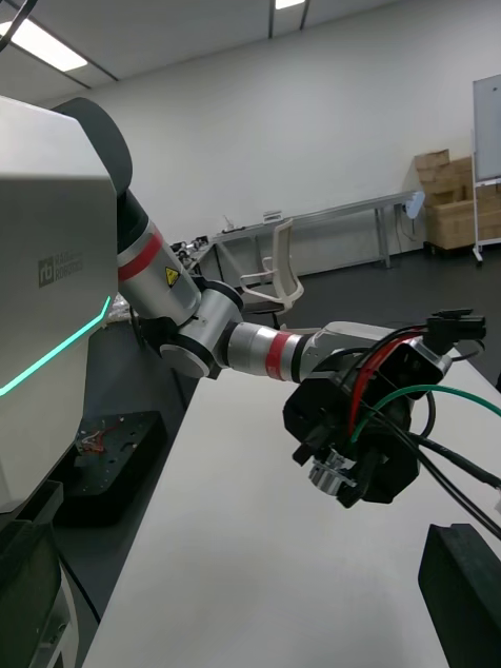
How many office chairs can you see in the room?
There is one office chair.
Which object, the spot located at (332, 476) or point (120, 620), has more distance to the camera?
Point (120, 620), it's more distant.
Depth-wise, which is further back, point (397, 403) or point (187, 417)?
Point (187, 417) is further.
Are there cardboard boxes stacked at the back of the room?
Yes, by the wall.
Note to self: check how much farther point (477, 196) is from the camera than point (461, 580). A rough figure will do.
Looks like 413 cm.
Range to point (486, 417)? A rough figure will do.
The depth is 80 cm.
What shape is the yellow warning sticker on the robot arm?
Triangular
